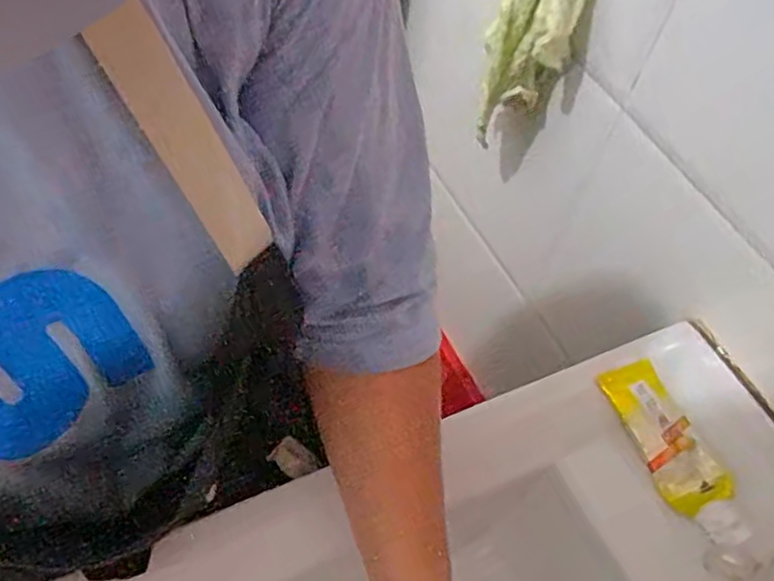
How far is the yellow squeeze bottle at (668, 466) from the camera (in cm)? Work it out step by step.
Endpoints: (612, 370), (740, 547)
Physical size ≈ 17.5 cm
Size in pixels = √((740 - 612)² + (547 - 370)²) = 218 px
Focal length ≈ 640 px
Depth = focal length · physical size / size in pixels = 640 · 17.5 / 218 = 51.4 cm
